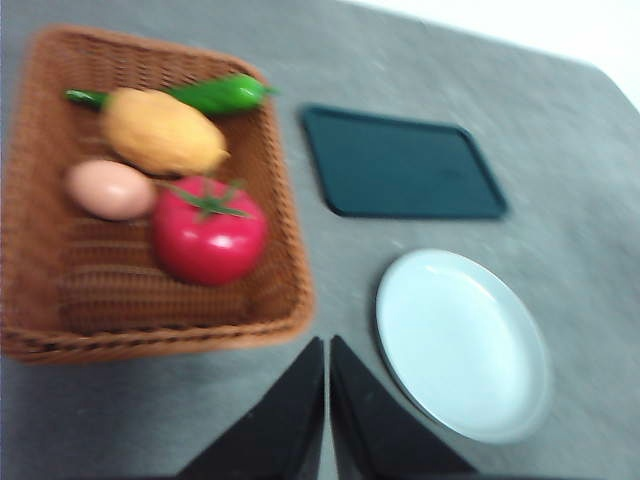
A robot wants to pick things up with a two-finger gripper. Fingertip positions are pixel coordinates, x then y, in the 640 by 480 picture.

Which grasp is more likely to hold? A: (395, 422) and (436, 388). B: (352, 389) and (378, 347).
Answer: A

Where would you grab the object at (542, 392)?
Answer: [[421, 425], [434, 401]]

